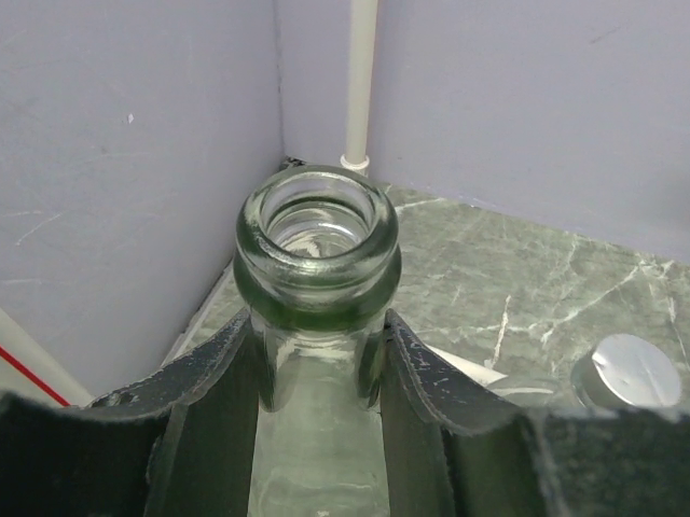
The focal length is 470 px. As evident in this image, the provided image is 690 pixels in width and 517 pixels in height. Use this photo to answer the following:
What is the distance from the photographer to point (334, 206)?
0.375 feet

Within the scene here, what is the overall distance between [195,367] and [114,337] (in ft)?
1.089

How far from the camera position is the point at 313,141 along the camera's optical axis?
1.961ft

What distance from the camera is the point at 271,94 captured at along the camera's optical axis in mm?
536

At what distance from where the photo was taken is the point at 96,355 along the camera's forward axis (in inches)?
14.22

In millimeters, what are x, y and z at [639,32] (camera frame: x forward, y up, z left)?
(388, 190, -248)

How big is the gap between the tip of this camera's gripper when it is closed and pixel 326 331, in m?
0.045

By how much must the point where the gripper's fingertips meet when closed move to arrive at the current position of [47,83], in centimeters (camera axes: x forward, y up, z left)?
(10.9, 11.6, 16.0)

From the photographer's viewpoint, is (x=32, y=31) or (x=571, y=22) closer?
(x=32, y=31)

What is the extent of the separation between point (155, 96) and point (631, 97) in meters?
0.414

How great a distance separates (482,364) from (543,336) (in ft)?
0.242

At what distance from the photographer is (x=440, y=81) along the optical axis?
479mm

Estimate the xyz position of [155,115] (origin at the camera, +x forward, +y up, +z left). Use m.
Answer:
(0.355, 0.109, 0.144)

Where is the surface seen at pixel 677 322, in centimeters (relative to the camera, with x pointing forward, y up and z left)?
(47.0, -6.6, -34.0)

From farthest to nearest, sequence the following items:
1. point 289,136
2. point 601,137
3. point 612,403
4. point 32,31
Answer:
point 289,136 > point 601,137 > point 32,31 > point 612,403

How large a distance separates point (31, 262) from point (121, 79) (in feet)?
0.433

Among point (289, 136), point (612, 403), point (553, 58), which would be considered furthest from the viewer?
point (289, 136)

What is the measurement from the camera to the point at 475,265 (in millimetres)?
511

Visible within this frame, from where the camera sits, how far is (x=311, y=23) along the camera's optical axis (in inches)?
19.11

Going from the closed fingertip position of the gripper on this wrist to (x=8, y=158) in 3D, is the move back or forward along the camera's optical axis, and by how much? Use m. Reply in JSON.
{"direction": "forward", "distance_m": 0.099}

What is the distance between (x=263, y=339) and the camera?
0.121m

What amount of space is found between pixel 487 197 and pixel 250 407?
19.58 inches

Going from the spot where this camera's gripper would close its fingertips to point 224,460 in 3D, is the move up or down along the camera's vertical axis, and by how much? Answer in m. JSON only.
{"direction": "down", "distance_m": 0.021}

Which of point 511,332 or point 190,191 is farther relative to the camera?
point 511,332

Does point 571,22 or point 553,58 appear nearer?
point 571,22

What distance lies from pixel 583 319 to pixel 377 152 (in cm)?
29.6

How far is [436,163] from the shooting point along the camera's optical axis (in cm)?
54.9
